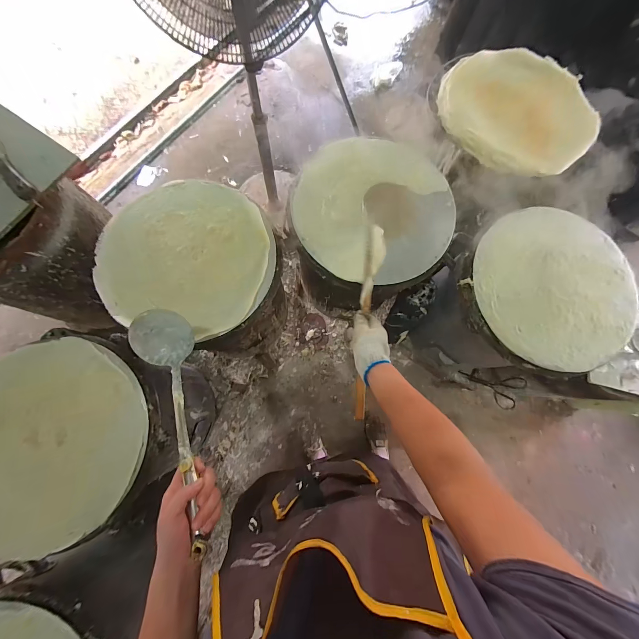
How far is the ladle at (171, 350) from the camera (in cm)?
42.6
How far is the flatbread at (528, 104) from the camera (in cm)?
75.1
